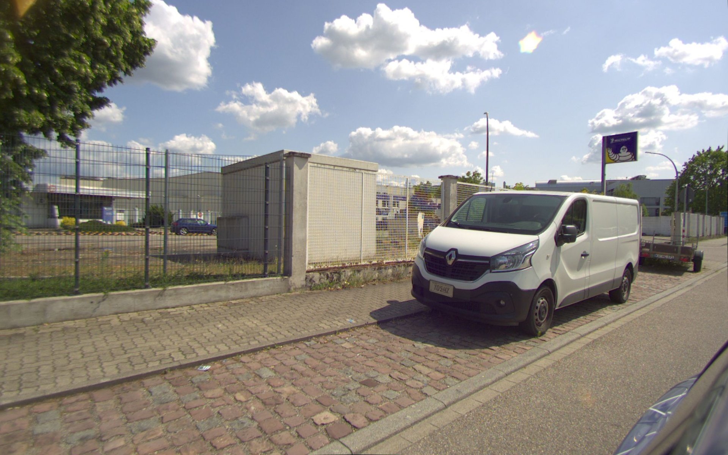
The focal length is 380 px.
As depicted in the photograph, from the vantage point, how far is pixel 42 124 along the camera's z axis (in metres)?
8.44

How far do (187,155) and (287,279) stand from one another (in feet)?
8.18

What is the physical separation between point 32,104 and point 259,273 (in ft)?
18.3

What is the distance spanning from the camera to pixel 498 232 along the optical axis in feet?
17.0

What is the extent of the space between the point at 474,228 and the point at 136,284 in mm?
5074

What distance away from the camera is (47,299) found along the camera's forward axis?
447cm

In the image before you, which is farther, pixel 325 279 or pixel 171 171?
pixel 325 279

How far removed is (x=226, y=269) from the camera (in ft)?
24.6

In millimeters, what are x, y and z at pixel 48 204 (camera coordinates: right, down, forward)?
(-29115, -1691, 35311)

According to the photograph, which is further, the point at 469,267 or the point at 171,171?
the point at 171,171

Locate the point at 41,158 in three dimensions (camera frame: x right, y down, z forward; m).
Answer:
(-6.76, -1.32, 8.01)

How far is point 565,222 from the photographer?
6109 mm

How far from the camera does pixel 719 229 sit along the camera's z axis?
131 ft

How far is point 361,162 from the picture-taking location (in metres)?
10.3

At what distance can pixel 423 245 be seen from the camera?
19.4 ft

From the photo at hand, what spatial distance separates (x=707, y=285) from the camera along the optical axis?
9677 millimetres

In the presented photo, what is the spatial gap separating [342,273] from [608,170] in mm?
20082

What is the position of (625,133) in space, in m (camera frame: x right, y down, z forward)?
(14.28, -4.64, 20.20)

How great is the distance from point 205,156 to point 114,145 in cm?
160

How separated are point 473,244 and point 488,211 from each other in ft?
7.57

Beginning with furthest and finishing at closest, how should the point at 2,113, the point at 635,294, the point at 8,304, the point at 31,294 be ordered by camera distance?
1. the point at 635,294
2. the point at 2,113
3. the point at 31,294
4. the point at 8,304

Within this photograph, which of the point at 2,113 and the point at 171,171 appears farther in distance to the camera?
the point at 2,113

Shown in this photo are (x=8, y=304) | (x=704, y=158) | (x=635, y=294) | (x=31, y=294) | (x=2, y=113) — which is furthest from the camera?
(x=704, y=158)
